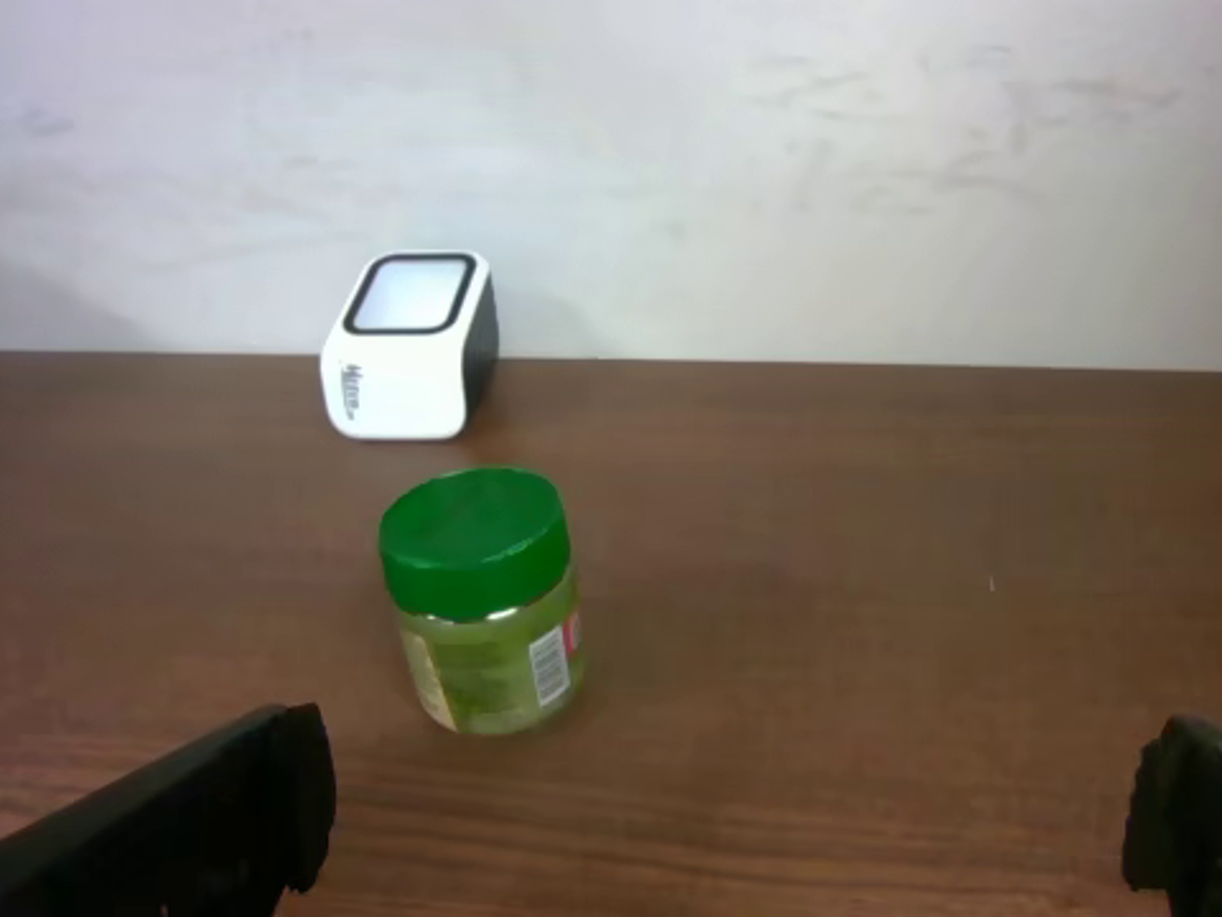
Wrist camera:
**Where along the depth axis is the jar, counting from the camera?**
28.9 centimeters

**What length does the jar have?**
10.0 centimeters

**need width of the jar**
6.3 centimeters

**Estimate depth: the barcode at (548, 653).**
30.4 centimeters

